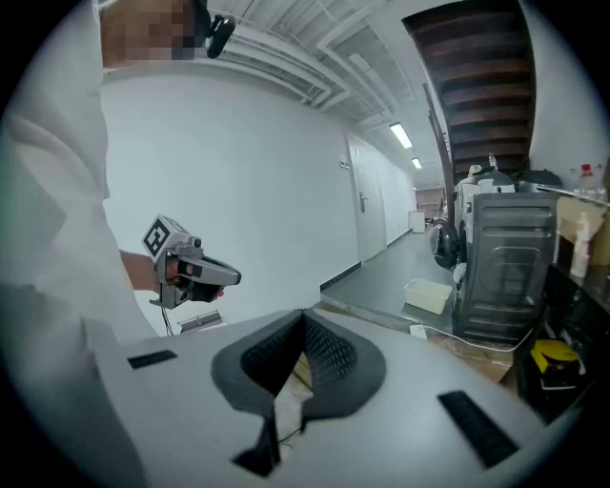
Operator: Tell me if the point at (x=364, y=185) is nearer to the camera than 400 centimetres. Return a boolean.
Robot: True
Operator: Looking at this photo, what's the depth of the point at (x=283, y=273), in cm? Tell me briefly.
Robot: Looking through the camera, the point at (x=283, y=273) is about 125.3 centimetres away.
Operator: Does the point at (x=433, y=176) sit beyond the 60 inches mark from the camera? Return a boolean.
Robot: True
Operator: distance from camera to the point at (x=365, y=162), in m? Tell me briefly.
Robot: The point at (x=365, y=162) has a depth from the camera of 2.235 metres.
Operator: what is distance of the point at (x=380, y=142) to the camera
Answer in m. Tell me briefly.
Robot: The depth of the point at (x=380, y=142) is 2.847 metres.
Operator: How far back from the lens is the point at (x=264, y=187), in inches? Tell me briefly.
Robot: The camera is separated from the point at (x=264, y=187) by 43.9 inches.
